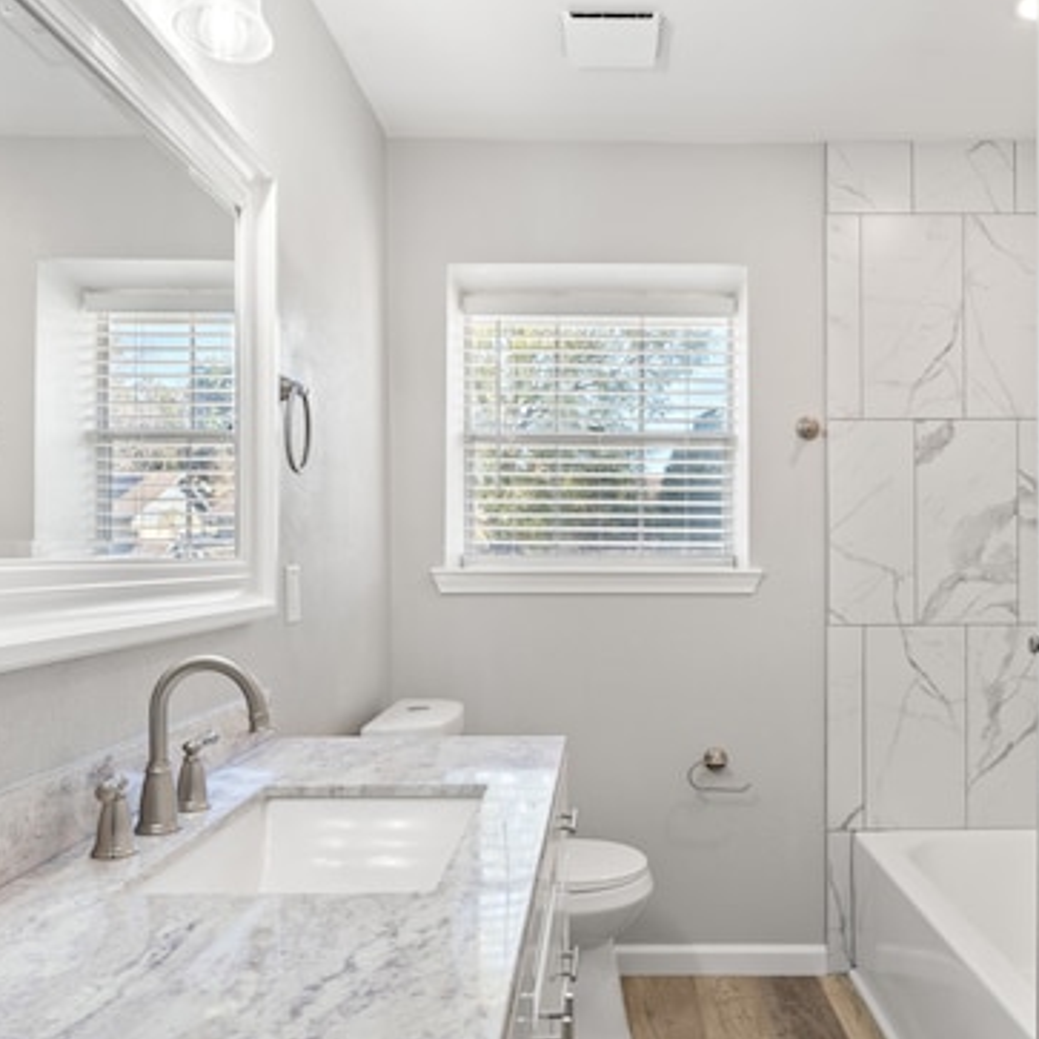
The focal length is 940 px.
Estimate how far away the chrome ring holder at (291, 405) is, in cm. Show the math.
Opposite edges: (289, 376), (298, 475)
Physical span: about 20.2 cm
Span in pixels = sqrt((298 - 289)^2 + (475 - 376)^2) = 99 px
Distance from the camera = focal length * physical span / span in pixels = 940 * 20.2 / 99 = 191.8 cm
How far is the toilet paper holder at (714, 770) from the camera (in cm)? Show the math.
Opposite edges: (688, 785), (751, 785)
Physical span: about 18.4 cm
Span in pixels = 751 - 688 = 63 px
Distance from the camera = focal length * physical span / span in pixels = 940 * 18.4 / 63 = 274.5 cm
